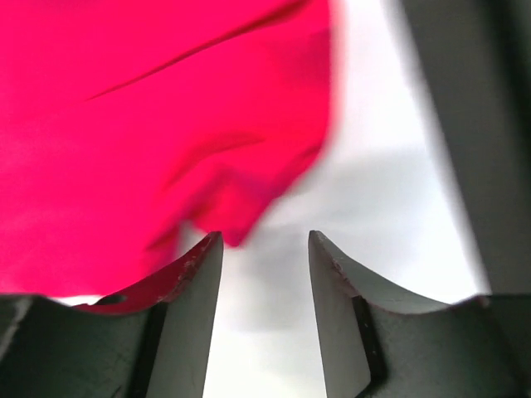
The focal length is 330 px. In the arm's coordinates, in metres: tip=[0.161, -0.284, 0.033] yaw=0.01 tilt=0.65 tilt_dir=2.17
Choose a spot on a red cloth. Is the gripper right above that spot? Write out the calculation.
Red cloth: pixel (149, 124)
Where the gripper would land: (283, 220)
Error right in the picture: about -0.078 m
Error up in the picture: about 0.047 m
Picture right, in the arm's axes = (cos(yaw), sin(yaw)) = (cos(0.01), sin(0.01)) = (1.000, 0.010)
Picture up, in the arm's axes = (-sin(yaw), cos(yaw)) = (-0.010, 1.000)
Move = error right * picture right + error up * picture up = -0.078 * (1.000, 0.010) + 0.047 * (-0.010, 1.000) = (-0.078, 0.046) m
Target = tip + move = (0.161, -0.284) + (-0.078, 0.046) = (0.083, -0.238) m
Length of the move = sqrt((-0.078)^2 + 0.046^2) = 0.091 m
Lined up (within 0.02 m)? 0.091 >= 0.02, so no
